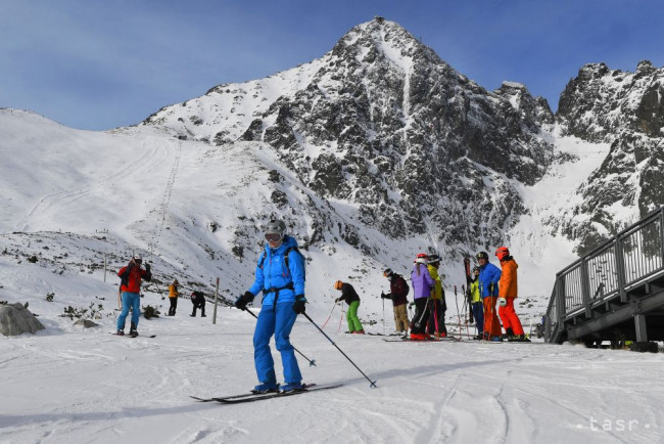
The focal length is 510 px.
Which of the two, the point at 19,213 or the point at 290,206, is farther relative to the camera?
the point at 290,206

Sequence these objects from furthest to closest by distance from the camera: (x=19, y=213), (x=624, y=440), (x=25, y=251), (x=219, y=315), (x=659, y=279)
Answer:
(x=19, y=213) > (x=25, y=251) > (x=219, y=315) > (x=659, y=279) > (x=624, y=440)

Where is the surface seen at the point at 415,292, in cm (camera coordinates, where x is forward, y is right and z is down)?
(1202, 196, 164)

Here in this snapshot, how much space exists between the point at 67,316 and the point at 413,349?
35.4ft

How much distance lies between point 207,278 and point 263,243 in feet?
61.4

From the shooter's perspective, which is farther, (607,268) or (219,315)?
(219,315)

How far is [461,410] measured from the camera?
172 inches

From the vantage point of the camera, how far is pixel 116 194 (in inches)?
2329

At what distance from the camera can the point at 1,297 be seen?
16203 mm

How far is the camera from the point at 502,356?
8742mm

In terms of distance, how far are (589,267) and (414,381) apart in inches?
284

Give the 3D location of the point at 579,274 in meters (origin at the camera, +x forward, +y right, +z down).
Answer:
(11.92, 5.77, 1.23)

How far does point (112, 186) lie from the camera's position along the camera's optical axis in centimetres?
6191

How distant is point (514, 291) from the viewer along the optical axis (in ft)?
40.6

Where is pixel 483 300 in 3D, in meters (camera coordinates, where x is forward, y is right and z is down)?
(13.42, 3.98, 2.05)

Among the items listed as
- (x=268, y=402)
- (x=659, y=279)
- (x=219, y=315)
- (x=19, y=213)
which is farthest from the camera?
(x=19, y=213)

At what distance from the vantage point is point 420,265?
12086mm

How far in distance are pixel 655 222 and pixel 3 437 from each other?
990cm

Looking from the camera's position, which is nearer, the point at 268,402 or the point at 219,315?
the point at 268,402

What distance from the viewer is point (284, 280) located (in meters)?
5.94

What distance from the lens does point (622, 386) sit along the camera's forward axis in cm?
544

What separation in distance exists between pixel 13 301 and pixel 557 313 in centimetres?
1607

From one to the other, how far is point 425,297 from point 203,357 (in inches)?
210
